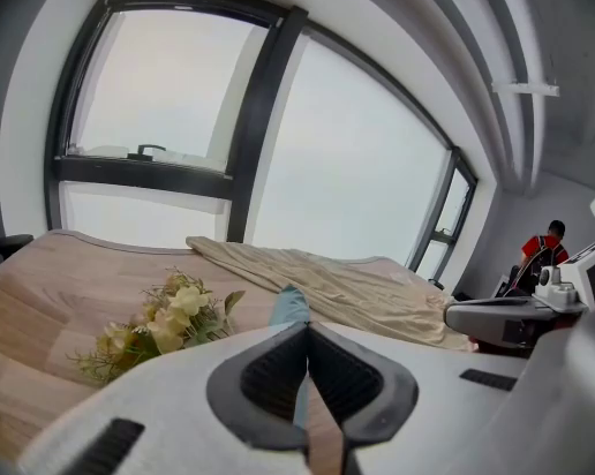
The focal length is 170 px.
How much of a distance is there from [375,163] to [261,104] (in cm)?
76.4

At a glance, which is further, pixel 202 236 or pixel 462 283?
pixel 462 283

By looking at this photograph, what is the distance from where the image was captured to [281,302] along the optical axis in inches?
10.25

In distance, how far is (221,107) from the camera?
0.609 metres

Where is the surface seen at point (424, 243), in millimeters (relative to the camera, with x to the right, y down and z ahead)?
(1238, 63, 1460)

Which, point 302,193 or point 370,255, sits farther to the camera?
point 370,255

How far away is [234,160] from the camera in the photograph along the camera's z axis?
0.643 m

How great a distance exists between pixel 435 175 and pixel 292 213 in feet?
4.633

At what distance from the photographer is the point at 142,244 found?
2.182 feet

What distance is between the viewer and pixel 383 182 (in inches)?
42.47

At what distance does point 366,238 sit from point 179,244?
3.789ft

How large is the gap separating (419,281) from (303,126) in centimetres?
88.1

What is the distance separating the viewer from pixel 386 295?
46.3cm

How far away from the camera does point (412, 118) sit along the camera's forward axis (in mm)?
966

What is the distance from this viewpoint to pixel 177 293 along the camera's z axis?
0.634 feet

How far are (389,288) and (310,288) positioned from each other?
0.947 feet

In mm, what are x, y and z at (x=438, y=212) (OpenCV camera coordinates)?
(1332, -235, 1357)

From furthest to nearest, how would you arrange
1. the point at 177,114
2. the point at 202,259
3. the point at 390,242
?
1. the point at 390,242
2. the point at 177,114
3. the point at 202,259

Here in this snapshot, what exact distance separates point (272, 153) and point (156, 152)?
516mm

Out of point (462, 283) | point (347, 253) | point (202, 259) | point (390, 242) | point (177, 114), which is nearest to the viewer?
point (202, 259)

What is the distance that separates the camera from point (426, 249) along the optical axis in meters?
1.471

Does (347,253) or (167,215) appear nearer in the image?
(167,215)

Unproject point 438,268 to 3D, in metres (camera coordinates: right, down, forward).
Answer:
(1.939, 0.426, 1.972)
